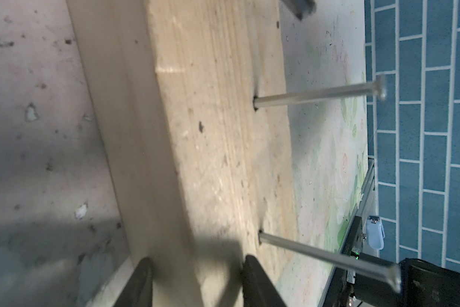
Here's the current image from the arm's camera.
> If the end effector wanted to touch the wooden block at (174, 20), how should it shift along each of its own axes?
left 0.7 cm, up 7.9 cm, forward 1.2 cm
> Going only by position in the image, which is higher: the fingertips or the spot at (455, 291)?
the fingertips
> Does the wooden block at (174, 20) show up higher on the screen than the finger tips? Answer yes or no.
yes
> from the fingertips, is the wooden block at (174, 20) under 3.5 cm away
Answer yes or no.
no
